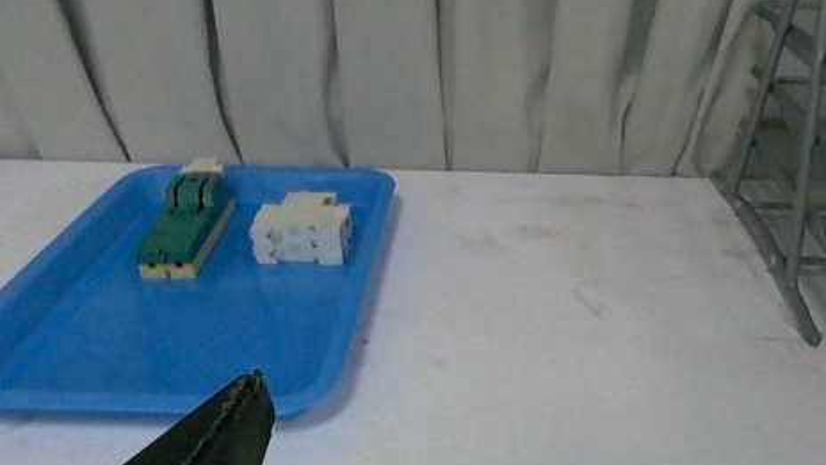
width (the green-and-cream switch block at x=187, y=227) ... 5.4 cm
farther of the white terminal block at x=303, y=230 and the blue tray ... the white terminal block
the white terminal block at x=303, y=230 width, estimated ... 8.3 cm
camera range to the green-and-cream switch block at x=187, y=227 ... 60.4 cm
